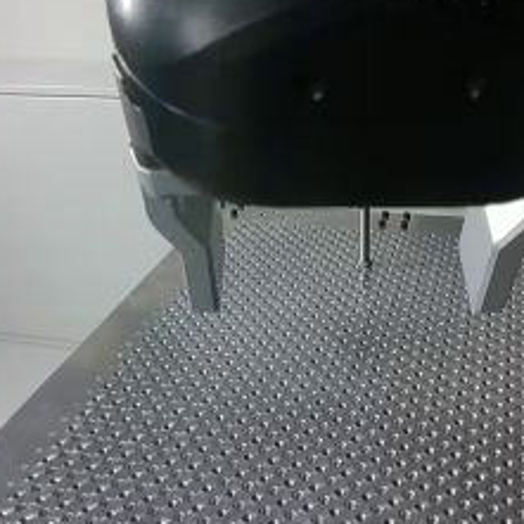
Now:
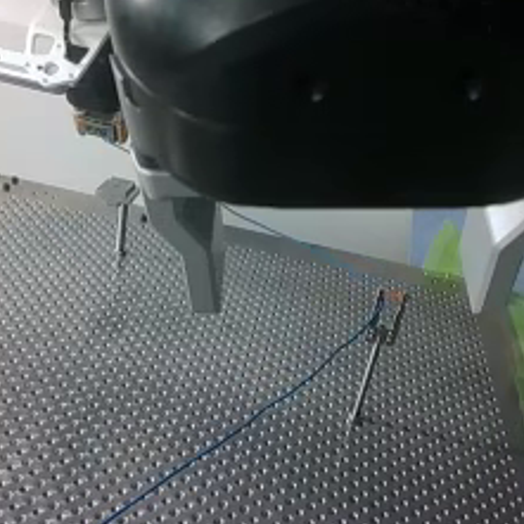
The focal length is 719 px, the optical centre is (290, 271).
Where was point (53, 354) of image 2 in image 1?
[318, 384]
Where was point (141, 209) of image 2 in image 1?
[377, 215]
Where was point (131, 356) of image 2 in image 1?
[409, 380]
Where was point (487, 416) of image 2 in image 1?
out of view
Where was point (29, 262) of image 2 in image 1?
[271, 285]
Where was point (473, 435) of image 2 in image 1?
out of view
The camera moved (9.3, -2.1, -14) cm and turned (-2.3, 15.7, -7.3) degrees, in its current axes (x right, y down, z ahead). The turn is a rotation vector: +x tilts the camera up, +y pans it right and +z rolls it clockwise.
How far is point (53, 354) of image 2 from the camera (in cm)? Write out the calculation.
Same point in image 1: (318, 384)
Lens distortion: small
With the camera's turn undone = (318, 384) rotated by (2.3, -15.7, 7.3) degrees = (105, 347)
Disparity in x = 105 − 53 = 52 px
Pixels from centre = 105 − 290 = -185 px
Depth = (focal length × move right − pixels from centre × move ahead) / disparity = (719 × 9.3 − (-185) × (-14)) / 52 = (6686.7 − 2590) / 52 = 4096.7 / 52 = 78.8 cm
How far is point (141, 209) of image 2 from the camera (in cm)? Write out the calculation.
Same point in image 1: (377, 215)
Lens distortion: small
With the camera's turn undone = (377, 215) rotated by (2.3, -15.7, 7.3) degrees = (188, 184)
Disparity in x = 188 − 141 = 47 px
Pixels from centre = 188 − 290 = -102 px
Depth = (focal length × move right − pixels from centre × move ahead) / disparity = (719 × 9.3 − (-102) × (-14)) / 47 = (6686.7 − 1428) / 47 = 5258.7 / 47 = 111.9 cm
